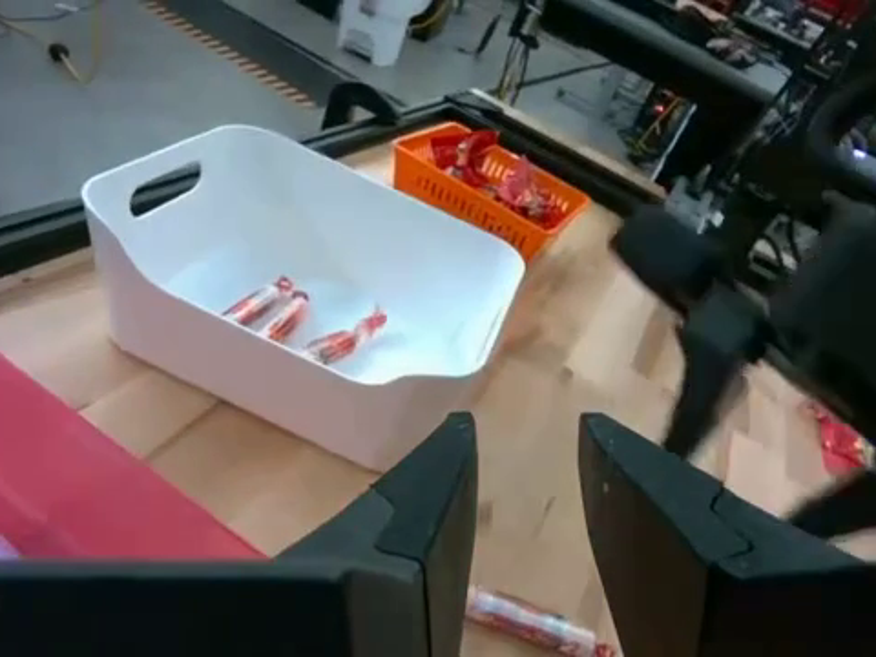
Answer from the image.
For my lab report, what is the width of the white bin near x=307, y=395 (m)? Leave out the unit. 0.194
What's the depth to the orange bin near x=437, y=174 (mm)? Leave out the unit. 466
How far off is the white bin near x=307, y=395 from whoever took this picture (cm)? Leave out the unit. 27.3
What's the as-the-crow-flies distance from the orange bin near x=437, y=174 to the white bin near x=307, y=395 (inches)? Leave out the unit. 9.9
